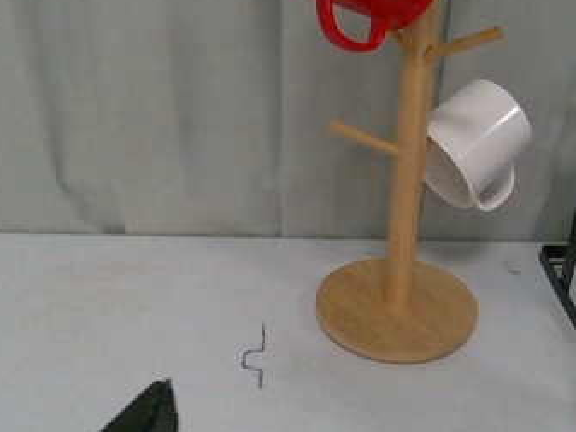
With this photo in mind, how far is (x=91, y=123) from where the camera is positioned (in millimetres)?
570

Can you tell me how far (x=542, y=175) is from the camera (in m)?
0.581

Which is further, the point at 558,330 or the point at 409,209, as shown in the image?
the point at 558,330

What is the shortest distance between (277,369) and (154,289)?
0.145 metres

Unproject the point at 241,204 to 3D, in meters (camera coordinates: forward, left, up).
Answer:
(0.610, 0.040, 0.010)

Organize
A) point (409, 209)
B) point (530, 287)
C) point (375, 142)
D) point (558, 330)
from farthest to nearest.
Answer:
1. point (530, 287)
2. point (558, 330)
3. point (409, 209)
4. point (375, 142)

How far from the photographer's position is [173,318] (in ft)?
1.761

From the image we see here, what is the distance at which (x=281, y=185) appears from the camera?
59.1 cm

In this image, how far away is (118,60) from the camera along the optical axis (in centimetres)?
52.8

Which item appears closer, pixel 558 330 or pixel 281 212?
pixel 558 330

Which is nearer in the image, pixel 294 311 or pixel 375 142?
pixel 375 142

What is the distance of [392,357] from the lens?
480mm

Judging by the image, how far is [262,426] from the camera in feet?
1.432

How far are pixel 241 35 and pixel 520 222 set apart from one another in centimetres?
30.1

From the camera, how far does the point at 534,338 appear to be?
1.681 ft

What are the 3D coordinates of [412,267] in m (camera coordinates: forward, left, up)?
(0.508, -0.094, -0.039)

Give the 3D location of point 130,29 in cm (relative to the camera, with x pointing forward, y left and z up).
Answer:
(51.4, 11.6, 13.7)

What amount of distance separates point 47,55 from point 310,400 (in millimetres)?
329

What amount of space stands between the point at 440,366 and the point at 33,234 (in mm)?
398

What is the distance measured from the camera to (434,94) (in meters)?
0.534

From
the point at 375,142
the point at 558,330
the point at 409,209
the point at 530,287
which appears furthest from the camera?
the point at 530,287

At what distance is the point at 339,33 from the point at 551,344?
0.289 m

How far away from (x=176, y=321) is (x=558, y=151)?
1.127 ft
